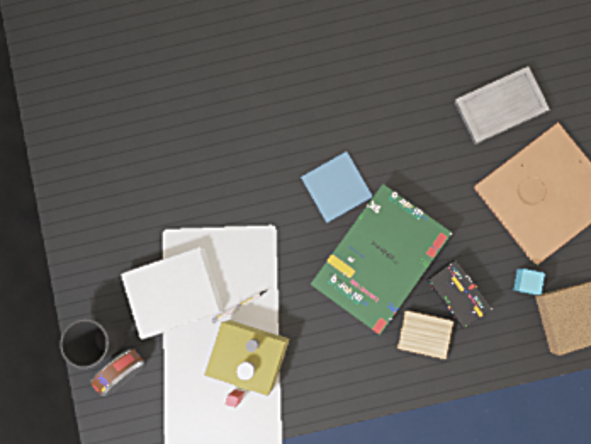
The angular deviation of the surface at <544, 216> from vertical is 90 degrees.
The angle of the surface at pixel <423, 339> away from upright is 90 degrees.
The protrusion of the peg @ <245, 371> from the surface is 2.2 cm.
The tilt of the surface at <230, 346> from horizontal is 0 degrees.
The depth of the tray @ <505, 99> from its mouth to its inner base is 0.8 cm.
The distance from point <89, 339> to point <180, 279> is 19.4 cm.
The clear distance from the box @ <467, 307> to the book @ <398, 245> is 1.4 cm.
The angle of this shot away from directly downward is 9 degrees.
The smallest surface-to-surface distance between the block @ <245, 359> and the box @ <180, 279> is 1.8 cm.
